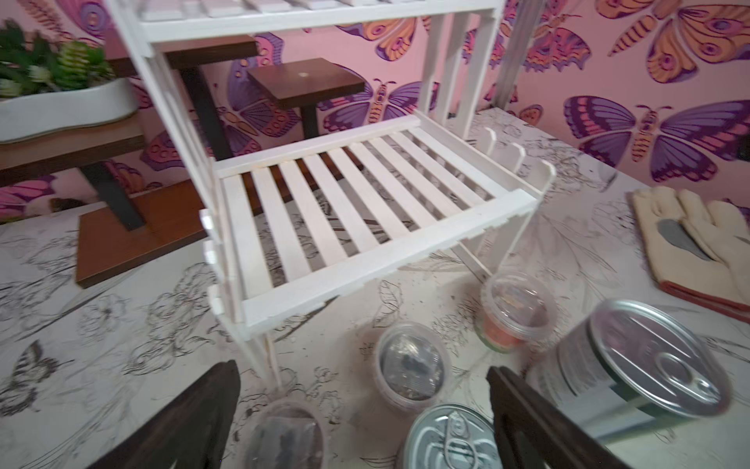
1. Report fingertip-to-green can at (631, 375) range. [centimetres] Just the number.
19.3
